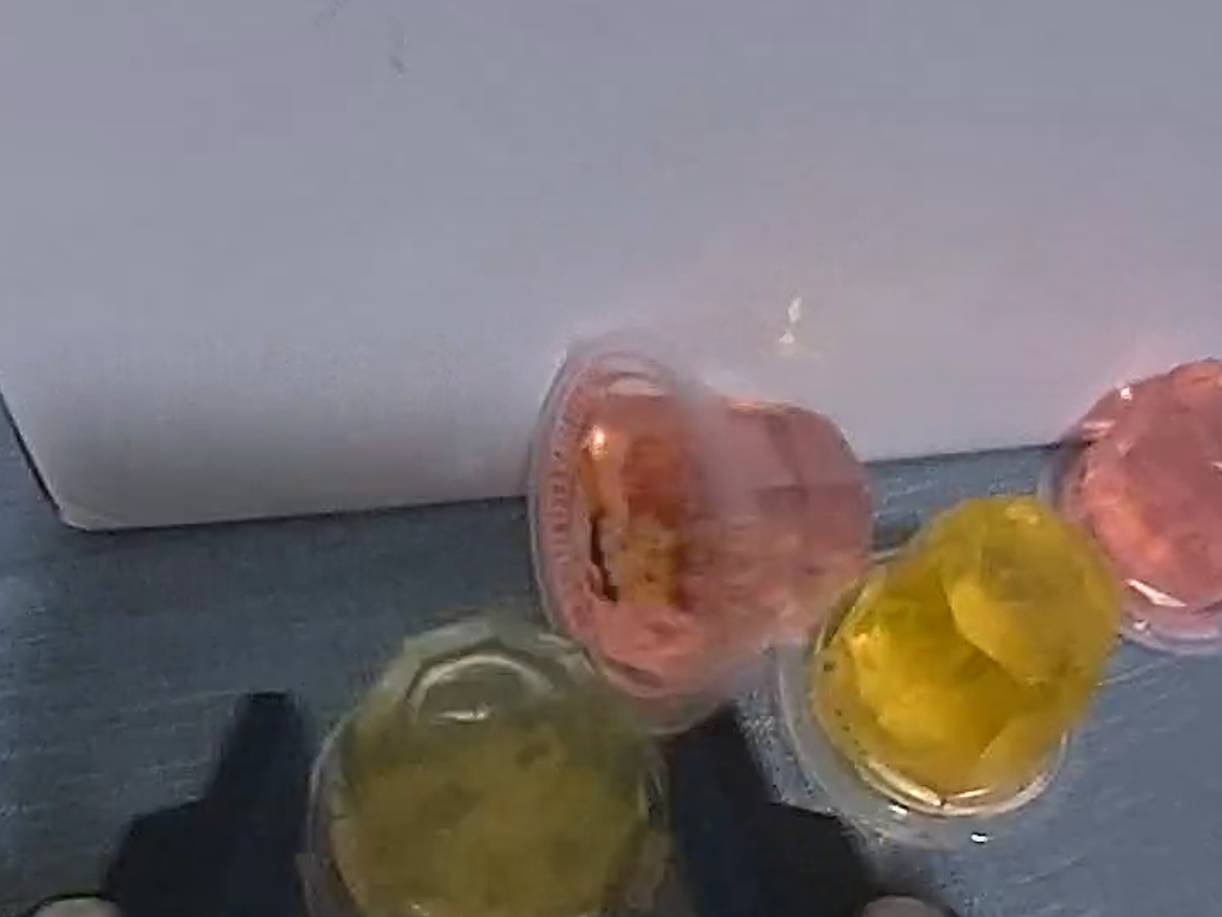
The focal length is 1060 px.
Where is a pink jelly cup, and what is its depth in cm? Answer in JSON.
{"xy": [685, 533], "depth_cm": 11.9}
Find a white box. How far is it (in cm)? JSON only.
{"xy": [599, 35], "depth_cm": 9.2}
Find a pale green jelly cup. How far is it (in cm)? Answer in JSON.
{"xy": [488, 807], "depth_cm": 11.2}
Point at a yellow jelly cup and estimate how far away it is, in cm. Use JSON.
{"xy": [968, 653], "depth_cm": 11.4}
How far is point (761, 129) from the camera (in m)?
0.103
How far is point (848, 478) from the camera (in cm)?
12.3
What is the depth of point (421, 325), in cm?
12.1
